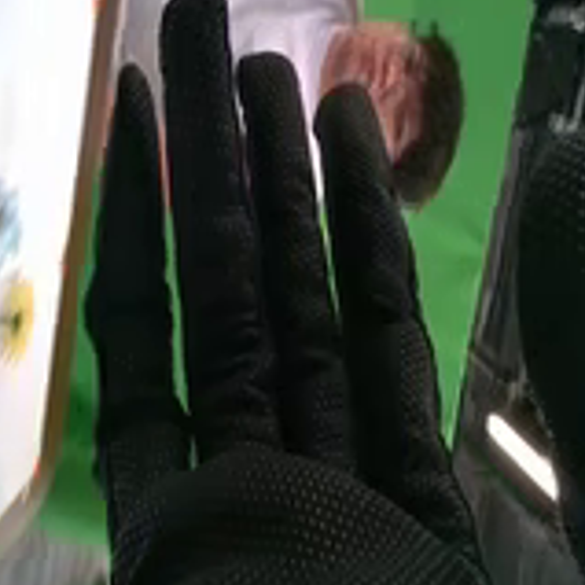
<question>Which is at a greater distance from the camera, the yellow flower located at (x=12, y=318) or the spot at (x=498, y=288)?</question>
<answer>spot at (x=498, y=288)</answer>
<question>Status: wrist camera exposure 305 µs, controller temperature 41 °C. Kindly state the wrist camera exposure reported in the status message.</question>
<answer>The reported wrist camera exposure is 305 µs.</answer>
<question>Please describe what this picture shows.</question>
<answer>A black, textured glove with extended fingers fills the foreground, while a dark-haired person in a white top appears sideways behind it against a green background.</answer>
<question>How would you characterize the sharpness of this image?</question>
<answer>Soft and somewhat blurry</answer>
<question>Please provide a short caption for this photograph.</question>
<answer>Black glove against a green background</answer>
